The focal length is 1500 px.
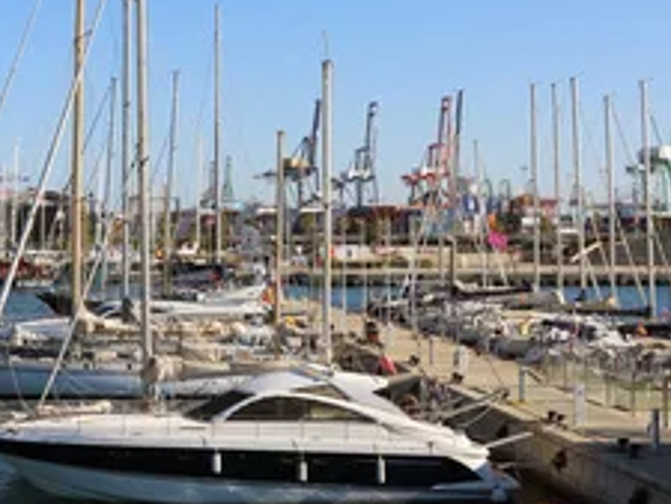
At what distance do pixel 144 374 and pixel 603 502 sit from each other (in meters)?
10.7

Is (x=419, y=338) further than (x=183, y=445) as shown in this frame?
Yes

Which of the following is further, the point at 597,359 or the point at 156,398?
the point at 597,359

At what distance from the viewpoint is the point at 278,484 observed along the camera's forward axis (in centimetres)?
3023

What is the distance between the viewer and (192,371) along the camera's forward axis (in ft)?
142

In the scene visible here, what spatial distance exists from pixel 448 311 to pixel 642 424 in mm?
32054

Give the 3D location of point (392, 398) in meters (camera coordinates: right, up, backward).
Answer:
(1.45, -3.88, -40.30)

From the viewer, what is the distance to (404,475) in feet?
101

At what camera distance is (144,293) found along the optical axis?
3492 centimetres

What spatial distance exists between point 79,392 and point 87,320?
4714 millimetres

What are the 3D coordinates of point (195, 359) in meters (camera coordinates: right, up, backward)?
(-4.34, -3.35, -46.37)

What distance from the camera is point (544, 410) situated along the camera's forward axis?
39.0m

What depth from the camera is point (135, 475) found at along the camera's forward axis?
2978 centimetres

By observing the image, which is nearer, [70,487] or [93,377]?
[70,487]

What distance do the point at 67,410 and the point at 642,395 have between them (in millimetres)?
14353

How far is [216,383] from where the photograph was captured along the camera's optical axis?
1614 inches

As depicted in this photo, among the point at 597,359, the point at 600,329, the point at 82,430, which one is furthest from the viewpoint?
the point at 600,329

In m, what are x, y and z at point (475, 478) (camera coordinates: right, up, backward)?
(2.79, -4.61, -31.22)

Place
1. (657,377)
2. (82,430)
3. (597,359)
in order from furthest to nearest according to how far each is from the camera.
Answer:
(597,359) > (657,377) > (82,430)

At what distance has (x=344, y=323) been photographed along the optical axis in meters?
72.4

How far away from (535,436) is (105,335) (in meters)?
17.7

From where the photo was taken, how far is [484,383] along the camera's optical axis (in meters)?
45.5

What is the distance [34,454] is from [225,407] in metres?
4.04
